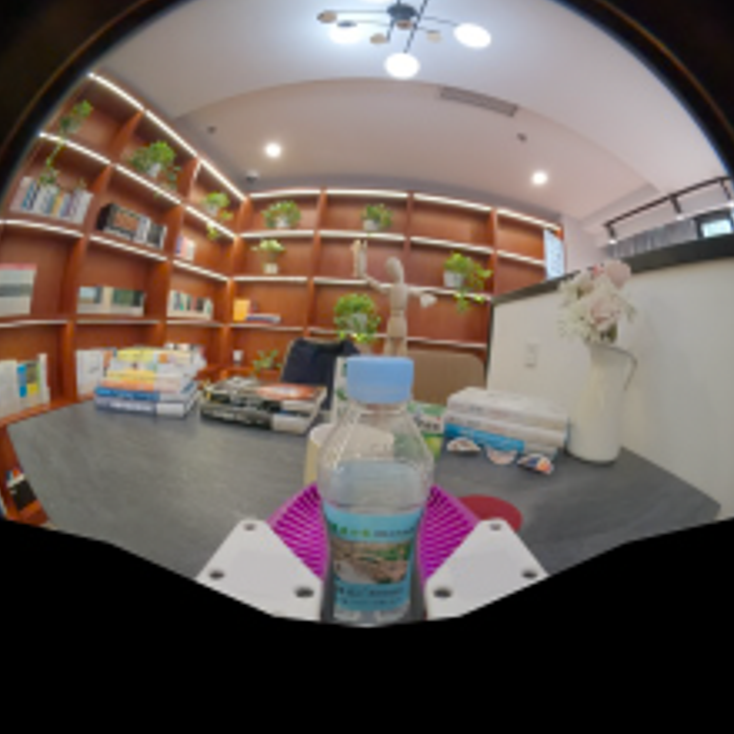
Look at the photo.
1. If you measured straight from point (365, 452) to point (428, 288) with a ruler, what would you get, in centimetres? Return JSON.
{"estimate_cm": 242.8}
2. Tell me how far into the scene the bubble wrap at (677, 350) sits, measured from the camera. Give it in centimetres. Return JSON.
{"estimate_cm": null}
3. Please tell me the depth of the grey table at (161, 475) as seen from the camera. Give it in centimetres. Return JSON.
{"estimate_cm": 26.4}
